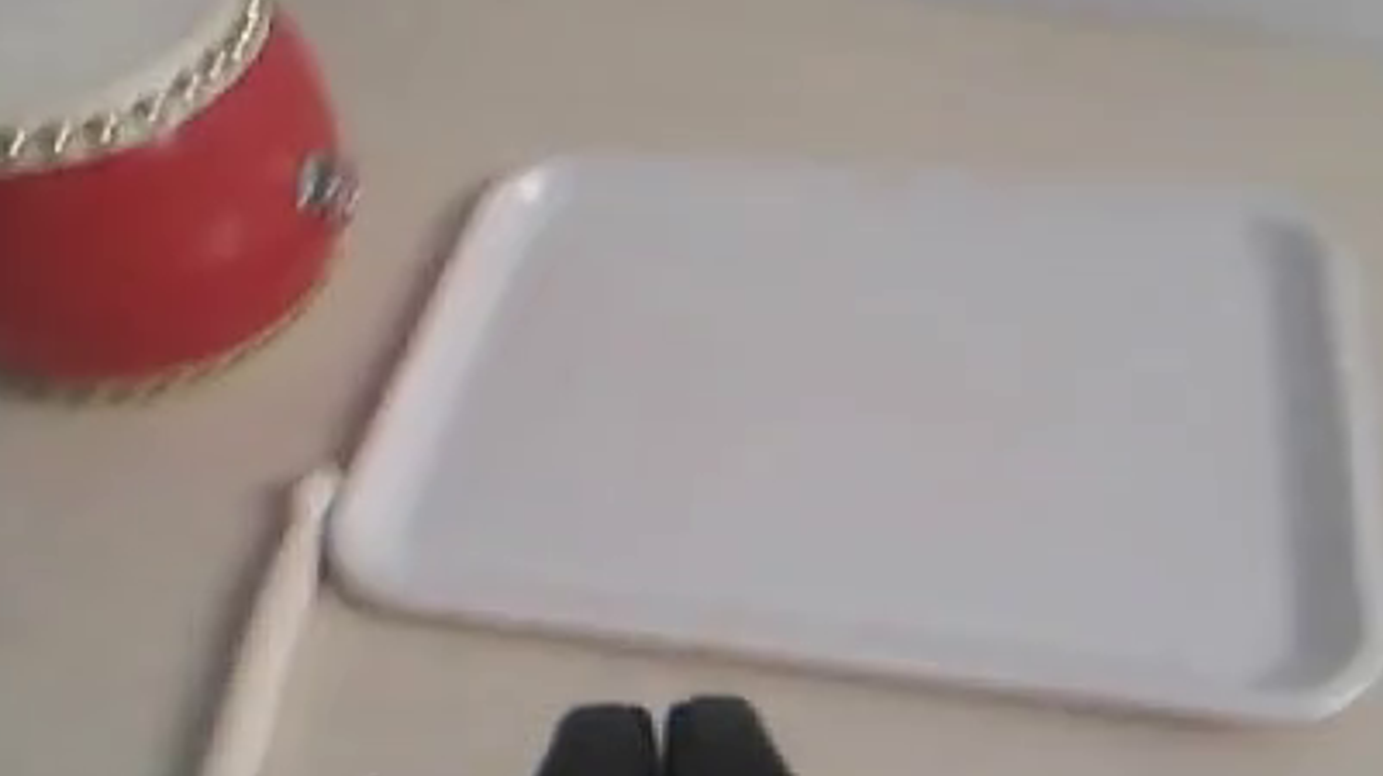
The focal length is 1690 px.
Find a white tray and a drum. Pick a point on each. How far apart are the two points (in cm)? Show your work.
White tray: at (936, 425), depth ≈ 47.5 cm
Drum: at (87, 122), depth ≈ 45.6 cm
Offset in the image plane ≈ 24.5 cm
Depth offset = 47.5 − 45.6 = 1.9 cm
Straight-line distance = √(offset in the image plane² + depth offset²) = √(24.5² + 1.9²) = 24.6 cm
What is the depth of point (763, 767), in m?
0.104
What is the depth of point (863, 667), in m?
0.415
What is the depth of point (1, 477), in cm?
50.8
